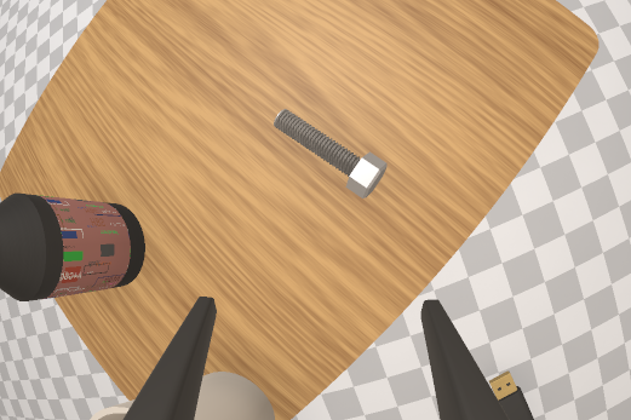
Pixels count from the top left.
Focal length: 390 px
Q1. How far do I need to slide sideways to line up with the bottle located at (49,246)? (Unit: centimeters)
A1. Left by 12.9 cm.

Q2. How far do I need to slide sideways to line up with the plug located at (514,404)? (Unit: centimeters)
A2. Right by 10.2 cm.

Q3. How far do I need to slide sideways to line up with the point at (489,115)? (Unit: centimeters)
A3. Right by 9.1 cm.

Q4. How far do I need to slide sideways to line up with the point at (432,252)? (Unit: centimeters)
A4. Right by 5.8 cm.

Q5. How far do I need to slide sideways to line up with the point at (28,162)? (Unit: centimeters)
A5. Left by 24.9 cm.

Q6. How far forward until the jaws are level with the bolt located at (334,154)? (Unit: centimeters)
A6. 8.8 cm.

